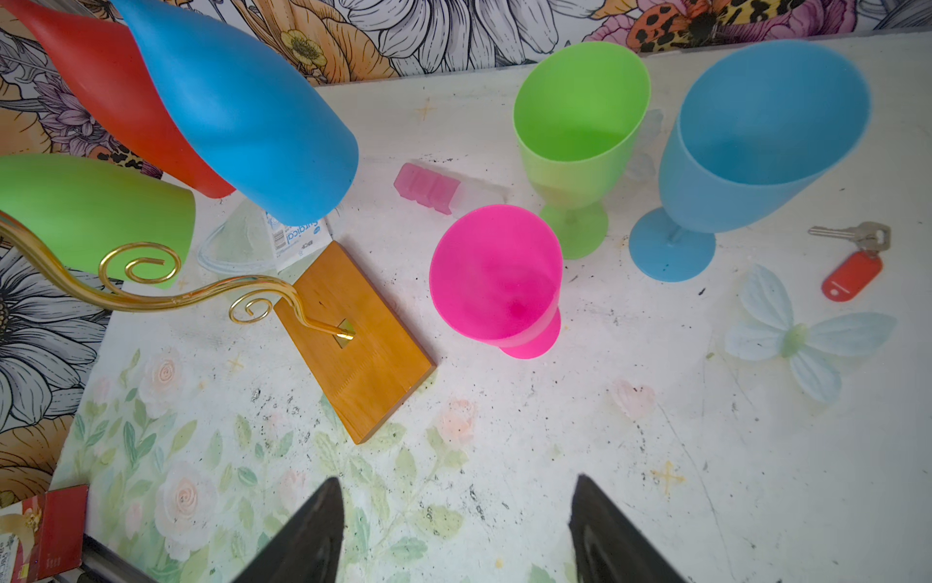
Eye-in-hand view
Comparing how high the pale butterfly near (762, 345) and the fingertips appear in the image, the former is higher.
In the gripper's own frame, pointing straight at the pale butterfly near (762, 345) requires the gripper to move down.
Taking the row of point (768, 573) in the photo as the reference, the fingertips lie above it.
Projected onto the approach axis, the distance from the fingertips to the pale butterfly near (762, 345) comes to 183 mm.
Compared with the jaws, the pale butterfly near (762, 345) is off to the right.
